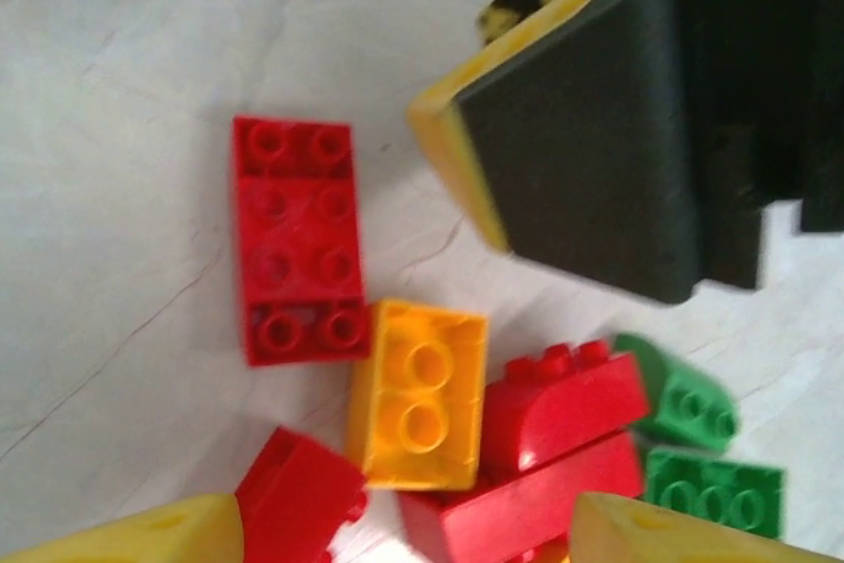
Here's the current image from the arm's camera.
After a horizontal flip of the picture, would the red lego at [553, 402] sit further to the left or right than the green brick at [695, 415]? right
To widen the gap between the green brick at [695, 415] and the red lego at [553, 402], which way in the picture should the green brick at [695, 415] be slid, left or right? right
